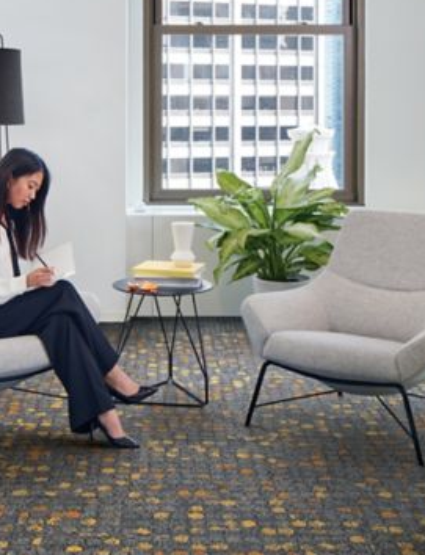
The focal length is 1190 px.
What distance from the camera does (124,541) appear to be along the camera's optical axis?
3368mm

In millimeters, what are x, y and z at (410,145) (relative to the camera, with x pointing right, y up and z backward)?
(1207, 813, -7299)

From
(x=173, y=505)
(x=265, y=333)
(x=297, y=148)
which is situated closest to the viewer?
(x=173, y=505)

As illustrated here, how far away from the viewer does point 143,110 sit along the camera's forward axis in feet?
24.0

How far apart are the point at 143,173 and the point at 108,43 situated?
3.04 ft

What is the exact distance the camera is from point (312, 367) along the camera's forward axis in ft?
14.1

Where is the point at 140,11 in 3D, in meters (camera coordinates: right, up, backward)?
(-0.44, 1.63, -7.22)

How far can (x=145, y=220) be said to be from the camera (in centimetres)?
701

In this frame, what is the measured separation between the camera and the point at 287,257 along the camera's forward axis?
21.0 feet

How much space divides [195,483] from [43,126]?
11.2 feet

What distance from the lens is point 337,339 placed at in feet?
14.4

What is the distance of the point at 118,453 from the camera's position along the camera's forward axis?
4252 millimetres

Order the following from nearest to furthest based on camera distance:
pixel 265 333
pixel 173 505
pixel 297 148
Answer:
pixel 173 505 < pixel 265 333 < pixel 297 148

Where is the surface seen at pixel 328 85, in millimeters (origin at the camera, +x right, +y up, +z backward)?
(723, 1199, -7401)

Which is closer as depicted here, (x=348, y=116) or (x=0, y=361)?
(x=0, y=361)

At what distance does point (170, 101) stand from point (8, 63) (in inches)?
59.6

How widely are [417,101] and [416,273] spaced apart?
2798 millimetres

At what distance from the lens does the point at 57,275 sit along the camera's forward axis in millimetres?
4365

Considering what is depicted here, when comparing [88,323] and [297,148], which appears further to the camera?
[297,148]

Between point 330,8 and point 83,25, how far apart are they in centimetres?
160

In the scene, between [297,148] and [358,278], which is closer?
[358,278]

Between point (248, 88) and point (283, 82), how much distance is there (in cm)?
22

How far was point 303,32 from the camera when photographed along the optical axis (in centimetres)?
734
